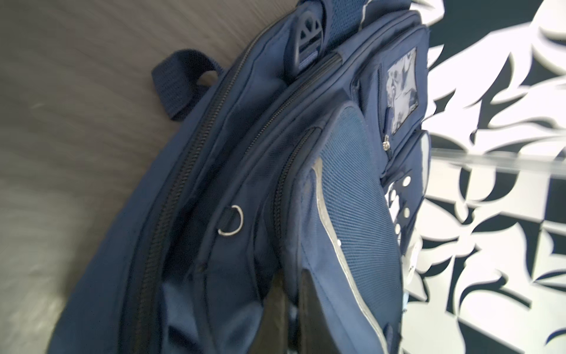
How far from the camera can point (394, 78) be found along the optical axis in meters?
0.211

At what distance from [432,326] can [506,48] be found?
0.727 metres

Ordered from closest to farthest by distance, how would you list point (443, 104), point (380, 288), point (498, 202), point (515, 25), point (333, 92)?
point (333, 92), point (380, 288), point (515, 25), point (443, 104), point (498, 202)

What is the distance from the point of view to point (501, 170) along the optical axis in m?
0.646

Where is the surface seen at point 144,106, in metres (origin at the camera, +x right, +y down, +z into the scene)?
(-0.087, -0.036, 0.119)

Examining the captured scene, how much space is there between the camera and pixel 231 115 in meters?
0.112

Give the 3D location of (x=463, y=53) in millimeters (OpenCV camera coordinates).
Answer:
(342, -214, 388)

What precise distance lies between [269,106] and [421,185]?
1.109 feet

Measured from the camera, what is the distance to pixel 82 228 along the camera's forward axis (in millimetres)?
107

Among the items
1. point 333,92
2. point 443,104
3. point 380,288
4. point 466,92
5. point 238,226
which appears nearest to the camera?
point 238,226

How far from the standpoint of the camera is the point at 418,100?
0.276 metres

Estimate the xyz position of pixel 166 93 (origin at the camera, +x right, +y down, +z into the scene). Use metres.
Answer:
(-0.074, -0.044, 0.120)

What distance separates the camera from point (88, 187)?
0.351ft

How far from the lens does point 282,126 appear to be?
113 millimetres

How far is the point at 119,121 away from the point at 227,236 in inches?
3.48

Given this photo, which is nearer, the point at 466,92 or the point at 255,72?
the point at 255,72

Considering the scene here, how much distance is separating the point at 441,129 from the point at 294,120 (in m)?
0.710

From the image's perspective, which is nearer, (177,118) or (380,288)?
(177,118)

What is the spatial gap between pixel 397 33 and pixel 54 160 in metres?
0.274

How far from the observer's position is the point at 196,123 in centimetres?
10.4

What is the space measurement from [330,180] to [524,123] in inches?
26.69

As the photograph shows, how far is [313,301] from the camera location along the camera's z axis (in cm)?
7.0

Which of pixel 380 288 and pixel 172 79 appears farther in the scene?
pixel 380 288
